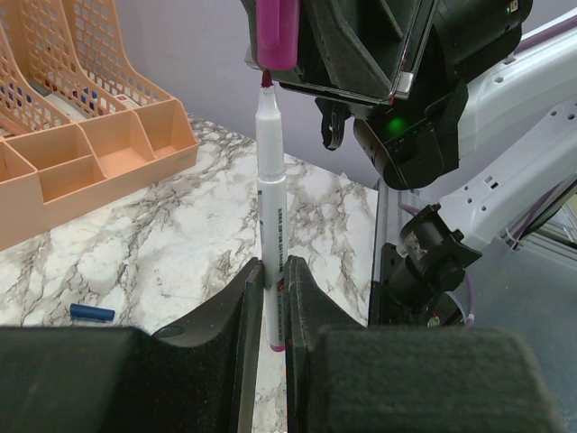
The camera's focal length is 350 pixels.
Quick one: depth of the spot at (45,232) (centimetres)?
Depth: 41.3 centimetres.

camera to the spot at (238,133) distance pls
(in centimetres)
Roughly 70.6 centimetres.

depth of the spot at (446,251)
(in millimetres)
The camera is 403 millimetres from the spot at (446,251).

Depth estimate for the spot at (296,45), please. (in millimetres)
Roughly 95 millimetres.

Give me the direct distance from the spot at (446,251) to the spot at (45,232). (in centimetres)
It comes to 46.8 centimetres.

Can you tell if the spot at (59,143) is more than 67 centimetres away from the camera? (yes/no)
no

